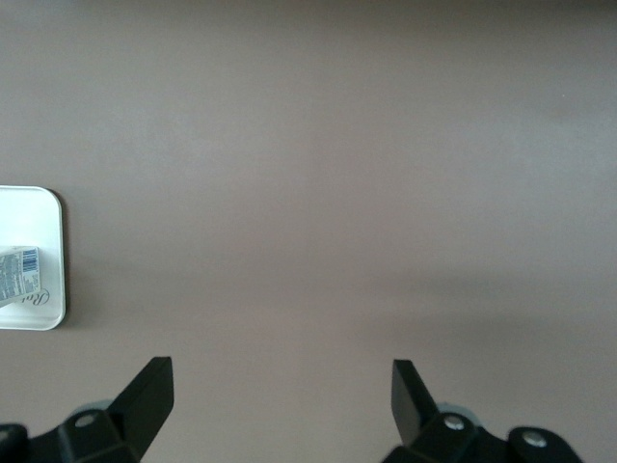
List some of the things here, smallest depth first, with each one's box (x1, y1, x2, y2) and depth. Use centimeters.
- small white box: [0, 246, 41, 306]; 53.7 cm
- white plastic tray: [0, 185, 66, 330]; 55.8 cm

